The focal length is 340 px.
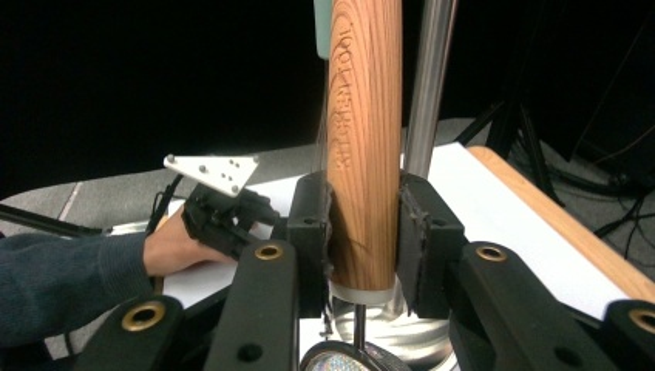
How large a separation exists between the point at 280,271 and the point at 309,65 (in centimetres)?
124.0

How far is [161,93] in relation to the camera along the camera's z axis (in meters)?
1.142

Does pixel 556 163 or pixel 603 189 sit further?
pixel 556 163

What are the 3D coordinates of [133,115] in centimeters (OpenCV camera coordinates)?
(-67.7, -24.4, 117.0)

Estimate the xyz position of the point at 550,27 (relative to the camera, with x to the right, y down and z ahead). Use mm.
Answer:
(799, -564, 1189)

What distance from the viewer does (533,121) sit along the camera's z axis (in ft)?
4.726

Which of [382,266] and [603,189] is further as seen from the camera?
[603,189]

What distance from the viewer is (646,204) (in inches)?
52.25

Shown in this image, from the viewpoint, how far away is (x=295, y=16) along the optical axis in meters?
1.091

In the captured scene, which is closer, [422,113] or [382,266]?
[382,266]

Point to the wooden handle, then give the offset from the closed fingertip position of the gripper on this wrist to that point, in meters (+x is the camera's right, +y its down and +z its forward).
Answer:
(363, 146), offset (0.001, -0.017, -0.020)

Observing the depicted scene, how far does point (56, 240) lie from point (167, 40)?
844 mm

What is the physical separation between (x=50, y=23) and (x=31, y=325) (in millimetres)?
957

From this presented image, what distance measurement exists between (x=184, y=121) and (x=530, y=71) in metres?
1.333

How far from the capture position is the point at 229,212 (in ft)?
1.180

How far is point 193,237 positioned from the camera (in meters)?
0.353

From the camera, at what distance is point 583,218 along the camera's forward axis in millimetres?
1290

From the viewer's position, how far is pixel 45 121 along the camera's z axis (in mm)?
1102
